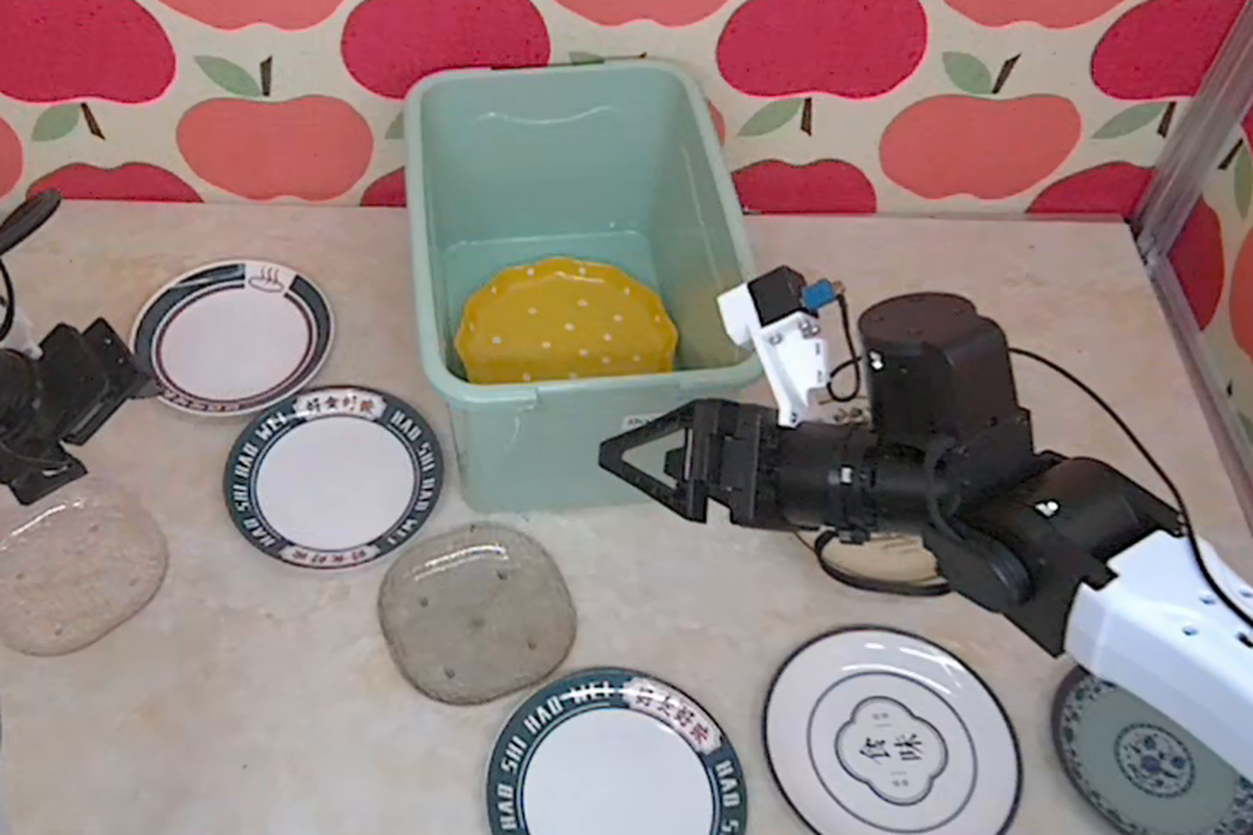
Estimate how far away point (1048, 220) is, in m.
1.26
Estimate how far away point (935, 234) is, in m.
1.24
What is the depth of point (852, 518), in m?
0.66
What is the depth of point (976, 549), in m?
0.58
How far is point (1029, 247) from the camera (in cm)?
121.6
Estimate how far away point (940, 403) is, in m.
0.60
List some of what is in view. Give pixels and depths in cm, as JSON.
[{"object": "yellow polka dot plate", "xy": [535, 323], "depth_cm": 114.1}, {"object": "large green rim lettered plate", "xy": [617, 798], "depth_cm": 87.1}, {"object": "white plate black line pattern", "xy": [890, 748], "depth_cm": 89.5}, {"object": "grey clear glass plate", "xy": [473, 611], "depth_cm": 97.4}]
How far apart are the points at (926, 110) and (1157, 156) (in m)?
0.24
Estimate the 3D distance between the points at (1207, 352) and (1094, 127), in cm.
23.9
